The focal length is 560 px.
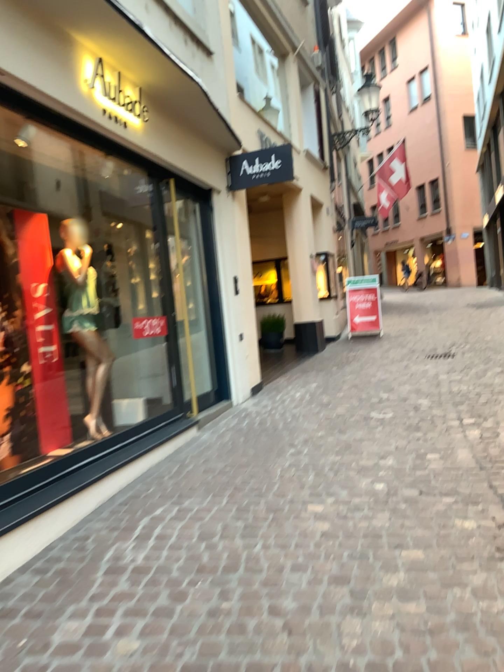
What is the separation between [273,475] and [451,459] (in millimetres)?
1201

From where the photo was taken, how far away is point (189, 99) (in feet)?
15.1

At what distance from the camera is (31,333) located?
4.05 meters

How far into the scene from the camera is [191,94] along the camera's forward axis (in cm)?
456

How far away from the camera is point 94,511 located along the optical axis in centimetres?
323

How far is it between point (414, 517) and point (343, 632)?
41.6 inches

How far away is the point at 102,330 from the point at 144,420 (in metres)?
0.81

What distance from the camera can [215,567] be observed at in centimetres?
258

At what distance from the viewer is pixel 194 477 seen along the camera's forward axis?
12.3 feet

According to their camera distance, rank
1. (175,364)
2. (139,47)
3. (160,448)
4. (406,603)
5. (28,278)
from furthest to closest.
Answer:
(175,364)
(160,448)
(28,278)
(139,47)
(406,603)

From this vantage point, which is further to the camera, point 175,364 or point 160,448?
point 175,364

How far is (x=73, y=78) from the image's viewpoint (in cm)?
344

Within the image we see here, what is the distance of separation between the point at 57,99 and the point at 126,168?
1.30 metres

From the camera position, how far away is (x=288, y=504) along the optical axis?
3.23 metres

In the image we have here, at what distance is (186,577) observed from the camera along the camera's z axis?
250 cm

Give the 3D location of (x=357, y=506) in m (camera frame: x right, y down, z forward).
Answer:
(0.59, 0.99, 3.13)

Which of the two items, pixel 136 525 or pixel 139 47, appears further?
pixel 139 47

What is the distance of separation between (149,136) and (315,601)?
3.53 metres

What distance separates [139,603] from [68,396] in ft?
7.81

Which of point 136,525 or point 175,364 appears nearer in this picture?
point 136,525

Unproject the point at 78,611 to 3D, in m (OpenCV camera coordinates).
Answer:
(-0.70, 1.15, 2.29)

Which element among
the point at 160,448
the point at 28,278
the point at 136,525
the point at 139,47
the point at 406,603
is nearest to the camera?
the point at 406,603

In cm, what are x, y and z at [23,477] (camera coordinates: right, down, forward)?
(-125, 82, 309)
